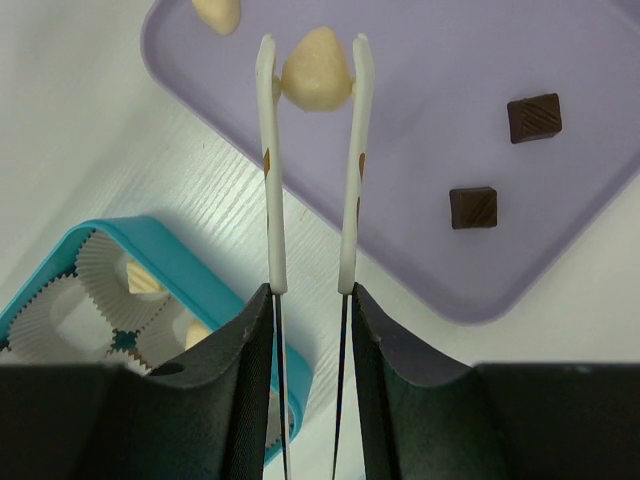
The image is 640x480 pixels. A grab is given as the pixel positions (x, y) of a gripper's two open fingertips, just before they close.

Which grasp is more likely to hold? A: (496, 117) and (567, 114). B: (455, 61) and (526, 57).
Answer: A

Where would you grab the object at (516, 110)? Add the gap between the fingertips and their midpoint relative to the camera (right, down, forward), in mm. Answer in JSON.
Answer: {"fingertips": [[493, 125], [570, 114]], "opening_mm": 47, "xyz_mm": [135, -76, 245]}

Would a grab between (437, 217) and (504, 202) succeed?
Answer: Yes

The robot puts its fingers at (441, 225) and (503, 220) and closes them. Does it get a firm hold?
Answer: Yes

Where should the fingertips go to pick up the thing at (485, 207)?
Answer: [[435, 209], [508, 206]]

